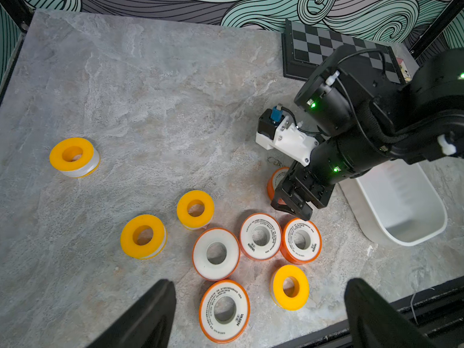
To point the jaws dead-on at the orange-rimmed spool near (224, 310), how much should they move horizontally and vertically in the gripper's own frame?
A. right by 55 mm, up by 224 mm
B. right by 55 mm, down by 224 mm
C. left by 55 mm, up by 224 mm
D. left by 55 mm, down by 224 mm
D

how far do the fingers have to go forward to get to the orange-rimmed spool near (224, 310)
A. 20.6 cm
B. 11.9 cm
B

